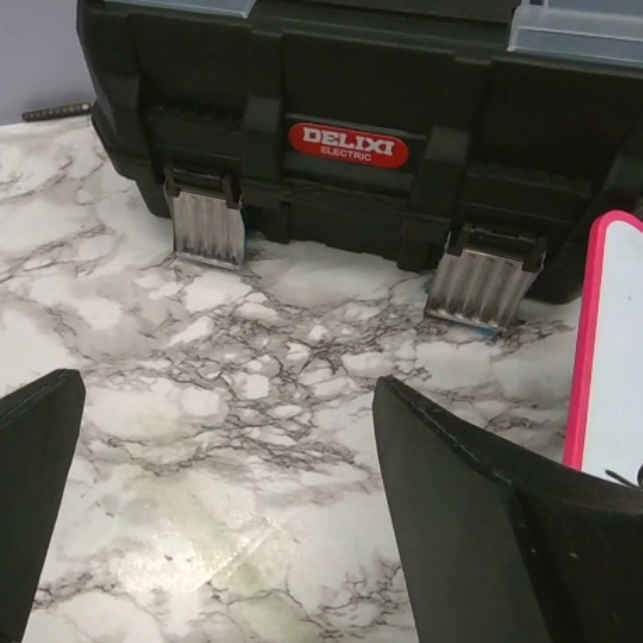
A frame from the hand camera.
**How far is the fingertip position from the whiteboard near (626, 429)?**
Around 20.9 centimetres.

